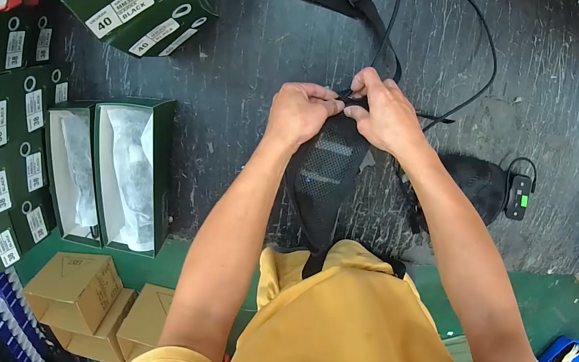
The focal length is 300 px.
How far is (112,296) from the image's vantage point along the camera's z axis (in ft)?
5.116

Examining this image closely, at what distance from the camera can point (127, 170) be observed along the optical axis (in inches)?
19.76

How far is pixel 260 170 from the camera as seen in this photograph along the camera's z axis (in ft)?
1.146

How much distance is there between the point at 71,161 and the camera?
49.8cm

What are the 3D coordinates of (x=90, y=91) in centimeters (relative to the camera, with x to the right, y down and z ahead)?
(-40.8, -20.5, 50.9)

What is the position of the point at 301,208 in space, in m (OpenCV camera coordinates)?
(0.018, 0.044, 0.479)

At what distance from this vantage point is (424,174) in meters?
0.338

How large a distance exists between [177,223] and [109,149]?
221 mm

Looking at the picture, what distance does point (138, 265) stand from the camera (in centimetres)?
156.2

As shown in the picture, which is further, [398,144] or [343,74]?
[343,74]

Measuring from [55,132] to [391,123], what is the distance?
23.85 inches

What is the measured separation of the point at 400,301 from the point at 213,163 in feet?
1.337

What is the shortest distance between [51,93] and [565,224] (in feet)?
4.127

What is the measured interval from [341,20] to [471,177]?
36.3 centimetres

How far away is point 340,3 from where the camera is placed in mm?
449

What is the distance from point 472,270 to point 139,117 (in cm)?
53.8

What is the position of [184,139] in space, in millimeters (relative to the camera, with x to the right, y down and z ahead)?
(-199, -84, 550)

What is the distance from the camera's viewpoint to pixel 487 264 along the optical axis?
10.82 inches

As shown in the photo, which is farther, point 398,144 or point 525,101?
point 525,101

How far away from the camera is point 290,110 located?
37.8 centimetres
